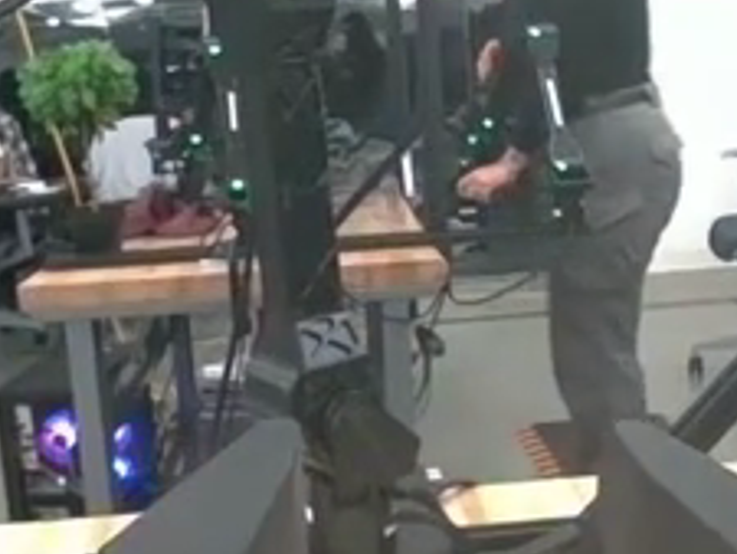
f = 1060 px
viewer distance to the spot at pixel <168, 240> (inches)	80.7
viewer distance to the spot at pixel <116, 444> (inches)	81.8
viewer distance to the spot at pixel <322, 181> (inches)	23.7
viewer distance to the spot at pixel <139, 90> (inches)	80.3
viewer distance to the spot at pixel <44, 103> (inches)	79.6
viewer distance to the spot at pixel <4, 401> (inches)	98.7
